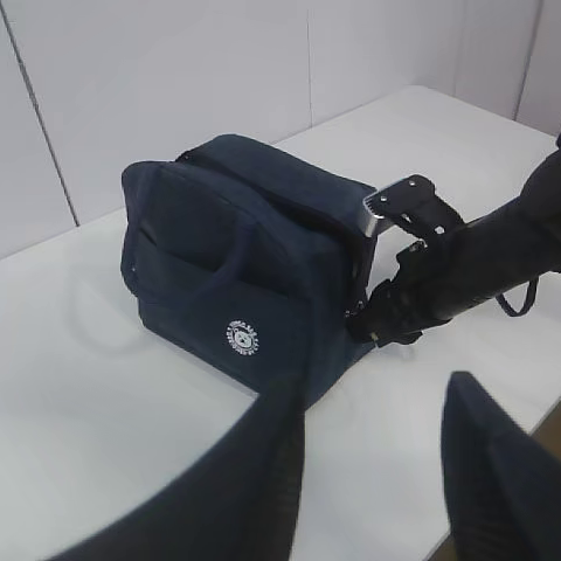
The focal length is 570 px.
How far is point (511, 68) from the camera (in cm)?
134.2
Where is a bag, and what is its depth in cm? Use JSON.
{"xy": [247, 260], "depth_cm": 43.8}
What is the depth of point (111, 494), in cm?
46.3
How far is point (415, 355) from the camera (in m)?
0.58
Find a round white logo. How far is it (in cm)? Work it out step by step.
Pixel: (241, 336)
Edges: (229, 324), (255, 351)
Span in pixels = √((255 - 229)² + (351 - 324)²) = 37 px
True span ≈ 3.2 cm
Depth = focal length · true span / span in pixels = 570 · 3.2 / 37 = 49.3 cm
